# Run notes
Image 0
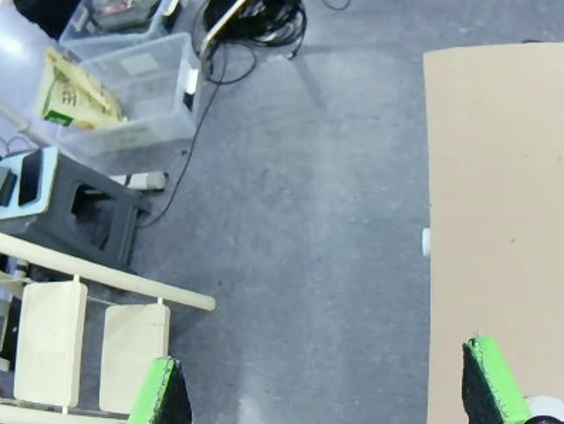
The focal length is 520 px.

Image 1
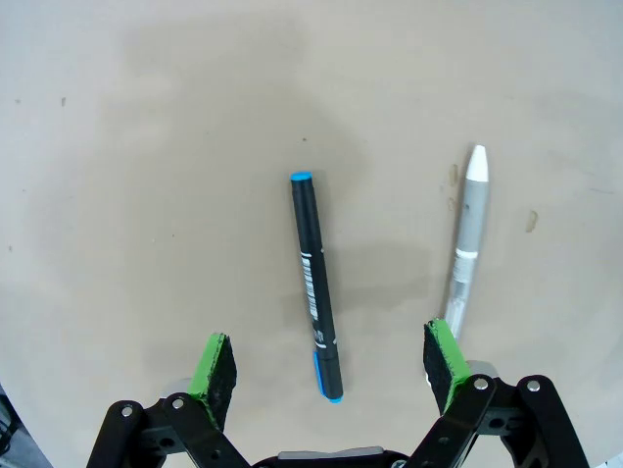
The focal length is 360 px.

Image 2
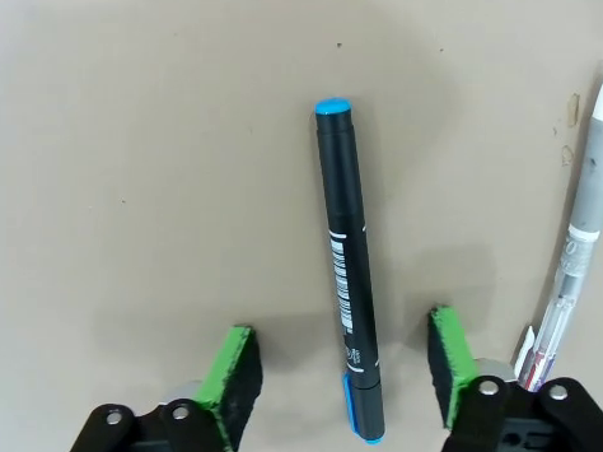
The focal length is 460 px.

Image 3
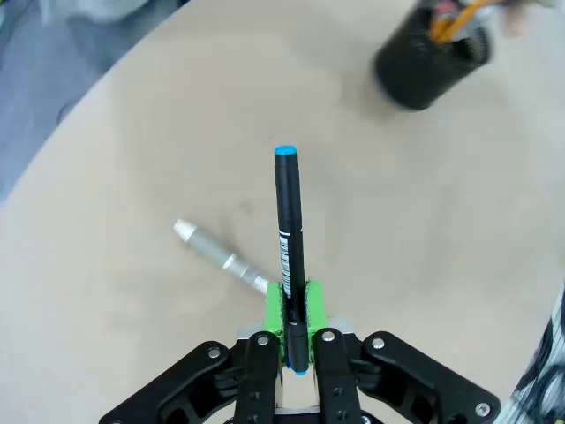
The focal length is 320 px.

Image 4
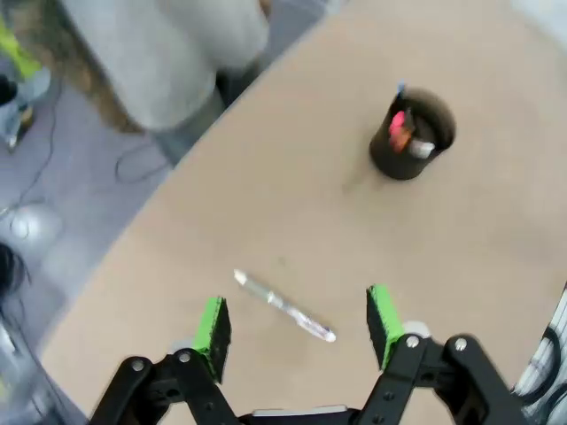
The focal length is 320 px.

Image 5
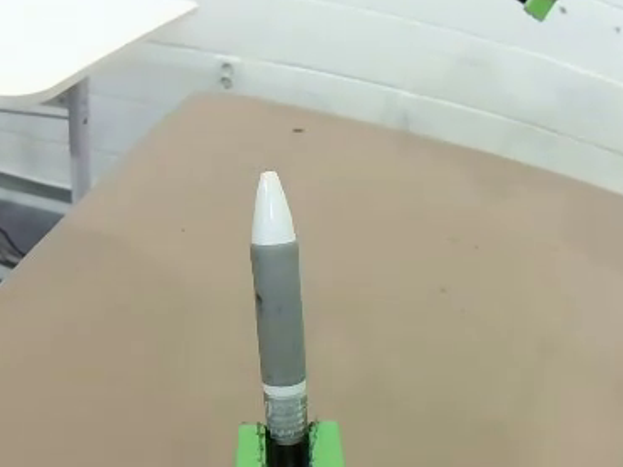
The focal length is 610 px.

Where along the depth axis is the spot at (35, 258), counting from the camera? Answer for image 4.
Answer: 1.28 m
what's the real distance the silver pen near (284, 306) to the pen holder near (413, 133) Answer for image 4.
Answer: 0.24 m
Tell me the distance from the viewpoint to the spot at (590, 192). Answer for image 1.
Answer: 0.17 m
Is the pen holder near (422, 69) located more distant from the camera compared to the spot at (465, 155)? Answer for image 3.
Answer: no
